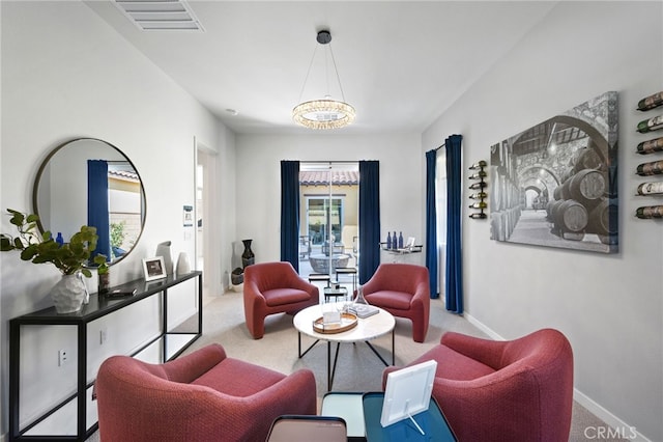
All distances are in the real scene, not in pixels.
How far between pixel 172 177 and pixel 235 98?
4.64 feet

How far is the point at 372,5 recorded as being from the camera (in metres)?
2.30

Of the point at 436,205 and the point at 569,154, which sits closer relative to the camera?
the point at 569,154

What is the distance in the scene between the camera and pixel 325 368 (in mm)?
2676

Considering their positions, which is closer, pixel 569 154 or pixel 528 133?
pixel 569 154

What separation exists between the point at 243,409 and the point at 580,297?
238 centimetres

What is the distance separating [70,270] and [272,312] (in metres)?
1.97

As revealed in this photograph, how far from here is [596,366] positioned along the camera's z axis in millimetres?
2004

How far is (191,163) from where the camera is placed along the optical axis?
13.3 feet

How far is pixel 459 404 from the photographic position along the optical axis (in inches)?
54.4

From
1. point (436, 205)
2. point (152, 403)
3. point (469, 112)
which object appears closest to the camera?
point (152, 403)

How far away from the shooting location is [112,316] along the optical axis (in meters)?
2.61

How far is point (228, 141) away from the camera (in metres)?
5.37

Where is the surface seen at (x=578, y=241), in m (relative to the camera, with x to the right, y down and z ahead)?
(1.78, 0.15, 2.09)

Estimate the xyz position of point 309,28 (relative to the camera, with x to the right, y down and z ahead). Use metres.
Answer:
(-0.20, -1.70, 2.57)

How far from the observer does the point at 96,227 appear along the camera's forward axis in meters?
2.43

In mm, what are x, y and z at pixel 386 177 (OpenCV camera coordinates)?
(1100, -854, 5758)

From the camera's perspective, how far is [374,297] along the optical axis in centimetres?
349

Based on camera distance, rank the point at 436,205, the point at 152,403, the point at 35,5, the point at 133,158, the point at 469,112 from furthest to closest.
the point at 436,205
the point at 469,112
the point at 133,158
the point at 35,5
the point at 152,403

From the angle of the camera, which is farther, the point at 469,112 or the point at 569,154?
the point at 469,112

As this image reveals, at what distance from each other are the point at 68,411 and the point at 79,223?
1.36 m

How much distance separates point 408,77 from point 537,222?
7.10ft

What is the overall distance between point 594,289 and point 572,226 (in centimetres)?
46
